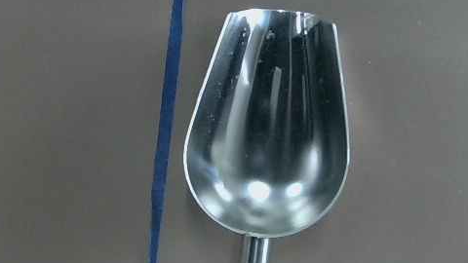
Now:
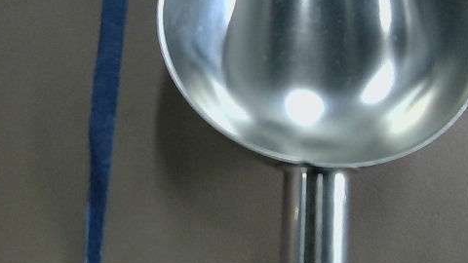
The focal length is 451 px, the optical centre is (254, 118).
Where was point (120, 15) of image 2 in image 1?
[169, 127]
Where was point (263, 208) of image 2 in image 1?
[242, 239]
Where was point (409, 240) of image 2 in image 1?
[322, 262]
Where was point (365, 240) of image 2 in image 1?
[297, 260]
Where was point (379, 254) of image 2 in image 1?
out of view
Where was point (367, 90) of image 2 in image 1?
[295, 185]
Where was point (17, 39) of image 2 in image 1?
[114, 139]
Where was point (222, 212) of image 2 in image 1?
[220, 239]
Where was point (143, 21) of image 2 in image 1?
[181, 132]
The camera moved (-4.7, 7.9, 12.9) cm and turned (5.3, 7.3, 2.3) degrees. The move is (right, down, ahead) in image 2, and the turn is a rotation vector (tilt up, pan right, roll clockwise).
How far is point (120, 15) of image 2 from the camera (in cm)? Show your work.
Same point in image 1: (169, 127)
Lens distortion: small
With the camera's turn undone = (169, 127) rotated by (-5.3, -7.3, -2.3) degrees = (108, 175)
Disparity in y = 175 - 15 = 160 px
Pixels from centre = 175 - 118 = 57 px
Depth = (focal length * move down - pixels from centre * move ahead) / disparity = (451 * 7.9 - 57 * 12.9) / 160 = (3562.9 - 735.3) / 160 = 2827.6 / 160 = 17.7 cm
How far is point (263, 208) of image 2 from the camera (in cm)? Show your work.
Same point in image 1: (242, 239)
Lens distortion: small
With the camera's turn undone = (242, 239) rotated by (-5.3, -7.3, -2.3) degrees = (189, 288)
Disparity in y = 288 - 208 = 80 px
Pixels from centre = 288 - 118 = 170 px
Depth = (focal length * move down - pixels from centre * move ahead) / disparity = (451 * 7.9 - 170 * 12.9) / 80 = (3562.9 - 2193) / 80 = 1369.9 / 80 = 17.1 cm
